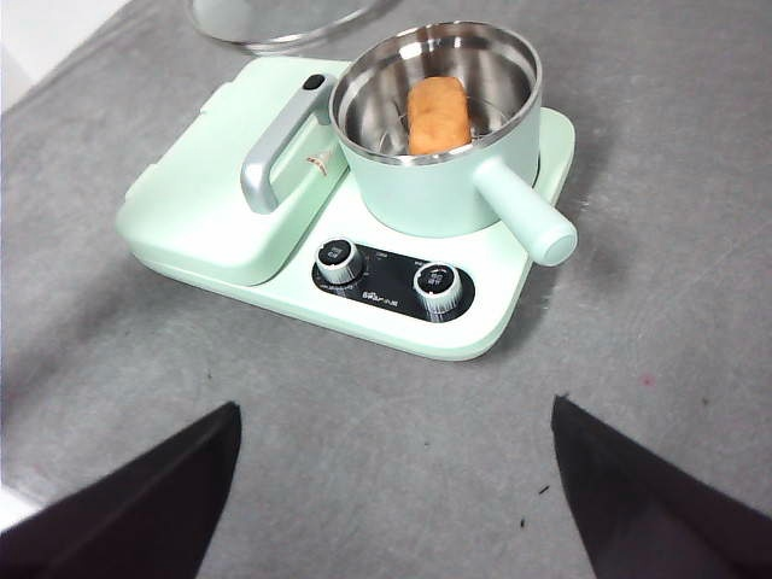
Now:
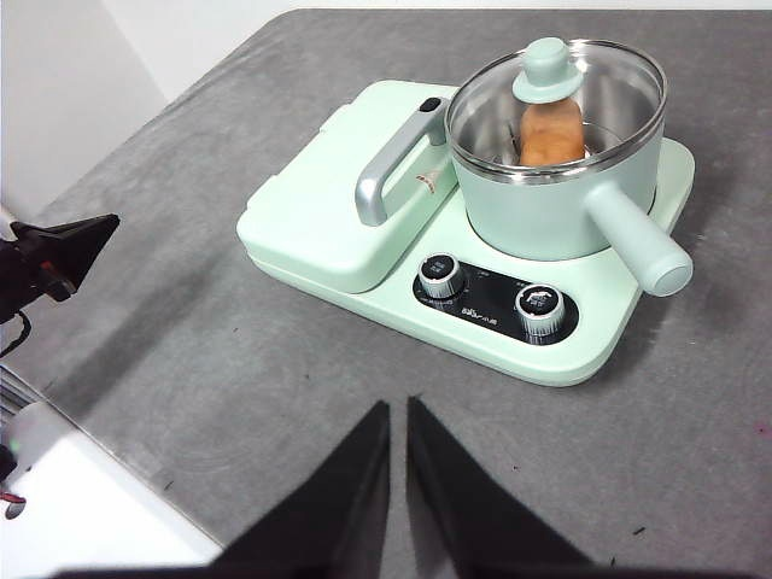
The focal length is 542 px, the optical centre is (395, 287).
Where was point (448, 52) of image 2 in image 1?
[334, 24]
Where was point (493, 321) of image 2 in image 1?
[394, 303]
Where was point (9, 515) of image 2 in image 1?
out of view
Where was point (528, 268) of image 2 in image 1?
[425, 246]
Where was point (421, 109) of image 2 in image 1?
[305, 87]
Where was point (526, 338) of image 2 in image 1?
[427, 316]
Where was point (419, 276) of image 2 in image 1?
[316, 263]
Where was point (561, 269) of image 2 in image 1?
[456, 245]
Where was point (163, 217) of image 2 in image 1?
[34, 216]
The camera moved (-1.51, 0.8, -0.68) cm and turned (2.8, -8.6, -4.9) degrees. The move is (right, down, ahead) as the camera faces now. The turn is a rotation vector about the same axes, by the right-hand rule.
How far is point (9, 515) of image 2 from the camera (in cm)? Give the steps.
In image 1: out of view, so can't triangulate
Estimated depth ≈ 48.0 cm
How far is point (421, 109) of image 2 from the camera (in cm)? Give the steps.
In image 1: (305, 87)
Lens distortion: small
Without the rotation = (305, 87) rotated by (-2.8, 8.6, 4.9) degrees = (404, 115)
Parallax in x = 404 − 421 = -17 px
Pixels from centre = 404 − 395 = 9 px
Depth = (focal length × move right − pixels from centre × move ahead) / parallax = (542 × (-1.51) − 9 × (-0.68)) / (-17) = (-818.42 − (-6.12)) / (-17) = -812.3 / (-17) = 47.8 cm
